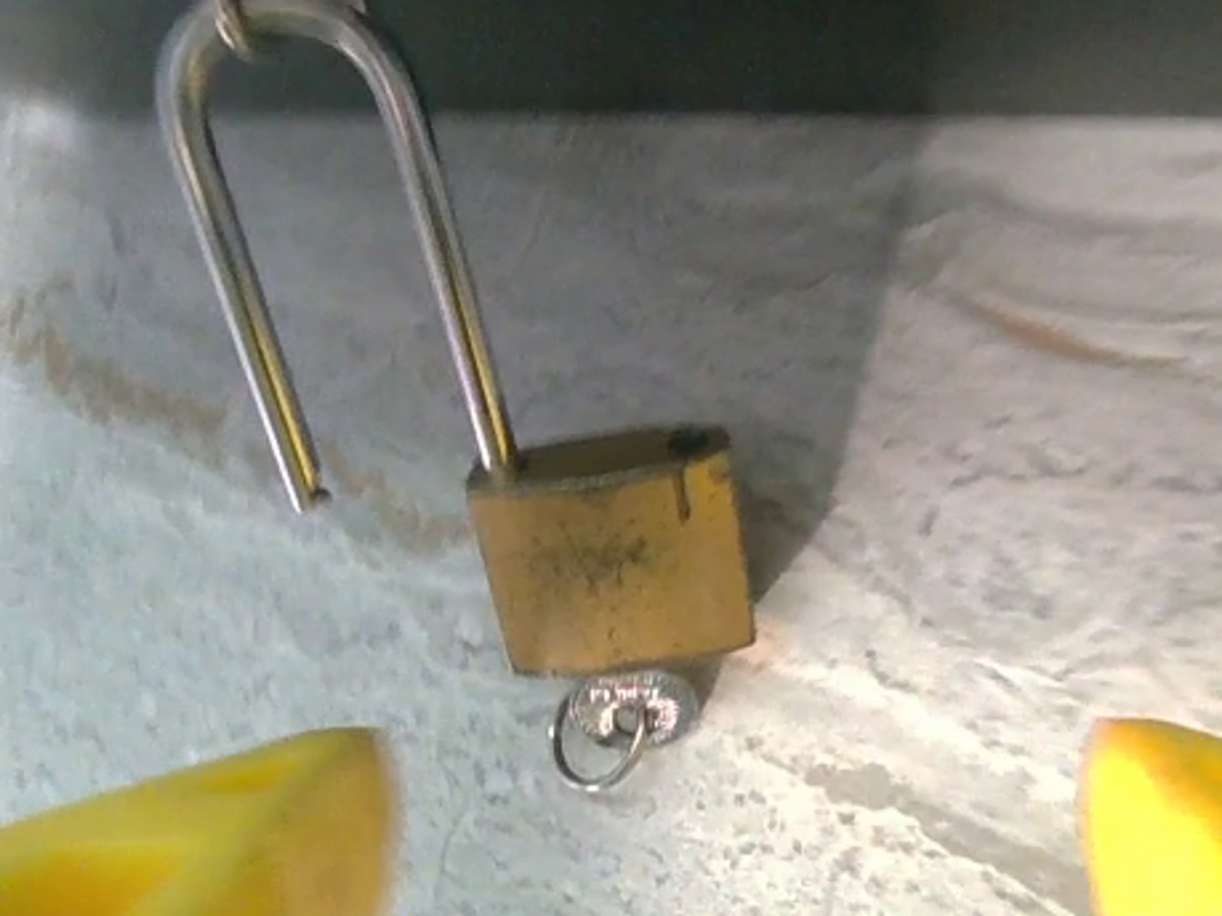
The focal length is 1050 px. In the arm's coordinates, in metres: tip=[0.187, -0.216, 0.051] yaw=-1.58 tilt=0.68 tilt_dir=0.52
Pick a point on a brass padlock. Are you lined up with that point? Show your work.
Brass padlock: pixel (613, 552)
Spot straight below the gripper: (842, 719)
Gap right in the picture ≈ -0.019 m
Gap up in the picture ≈ 0.020 m
Picture right, in the arm's axes = (cos(yaw), sin(yaw)) = (cos(-1.58), sin(-1.58)) = (-0.009, -1.000)
Picture up, in the arm's axes = (-sin(yaw), cos(yaw)) = (1.000, -0.009)
Move = gap right · picture right + gap up · picture up = -0.019 · (-0.009, -1.000) + 0.020 · (1.000, -0.009) = (0.020, 0.019) m
Target = tip + move = (0.187, -0.216) + (0.020, 0.019) = (0.207, -0.197) m
Distance to move = √(0.020² + 0.019²) = 0.028 m
Lined up (within 0.02 m)? 0.028 ≥ 0.02, so no
